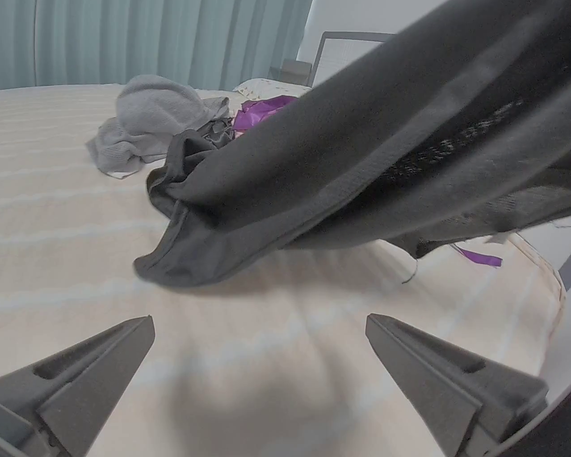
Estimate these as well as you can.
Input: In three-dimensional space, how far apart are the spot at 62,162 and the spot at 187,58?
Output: roughly 50.3 in
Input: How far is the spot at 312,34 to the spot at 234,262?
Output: It comes to 64.1 in.
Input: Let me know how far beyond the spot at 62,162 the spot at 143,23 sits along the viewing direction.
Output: The spot at 143,23 is 23.5 in farther back.
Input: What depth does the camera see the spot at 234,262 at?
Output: 6.5 in.
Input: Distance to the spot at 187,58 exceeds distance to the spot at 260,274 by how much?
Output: About 34.4 in.
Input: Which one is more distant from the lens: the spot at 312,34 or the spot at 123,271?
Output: Farther: the spot at 312,34
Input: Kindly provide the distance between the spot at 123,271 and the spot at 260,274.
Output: approx 5.0 in
